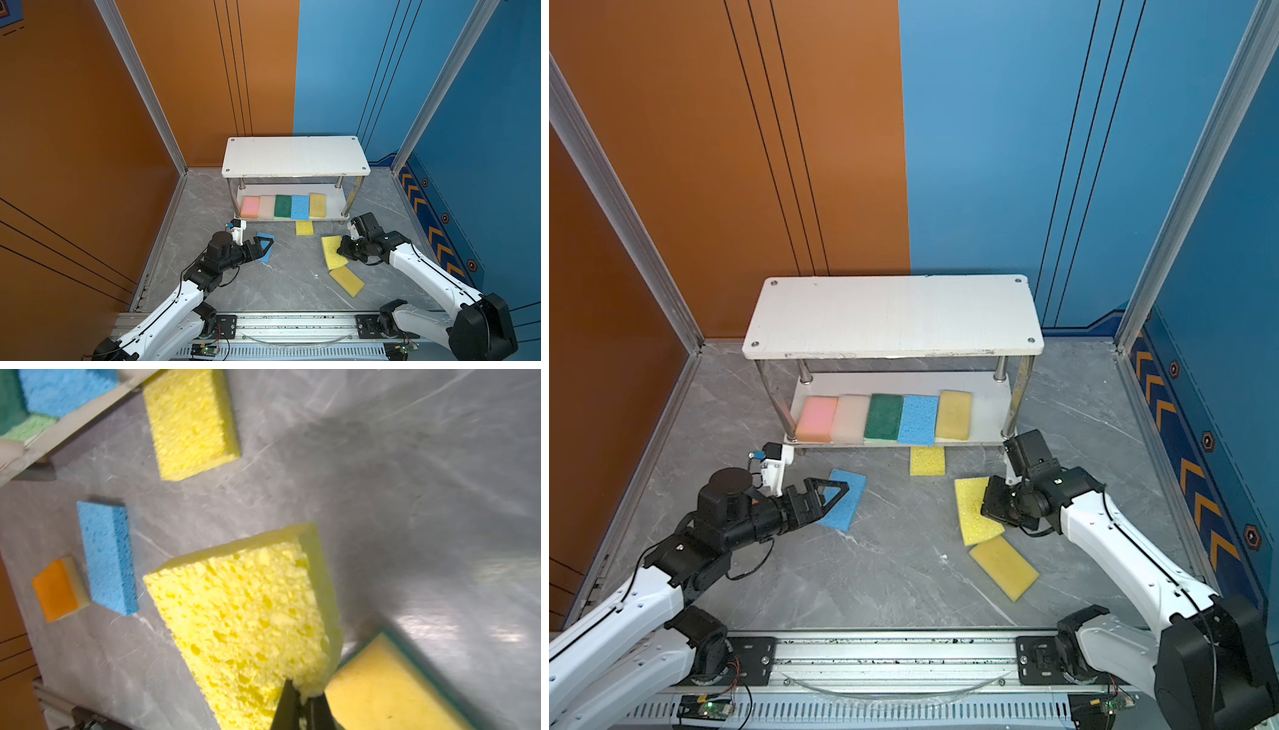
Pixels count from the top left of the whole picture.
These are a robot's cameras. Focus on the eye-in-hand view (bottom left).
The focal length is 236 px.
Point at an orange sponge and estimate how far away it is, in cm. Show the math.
Pixel: (57, 590)
Edge pixels: (49, 564), (70, 613)
Size in the image = sqrt((70 - 49)^2 + (613 - 564)^2) = 53 px
True size: about 7.2 cm
Depth = focal length * true size / size in the image = 236 * 7.2 / 53 = 32.1 cm
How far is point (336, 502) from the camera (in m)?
0.16
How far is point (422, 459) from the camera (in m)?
0.13
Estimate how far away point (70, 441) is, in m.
0.29
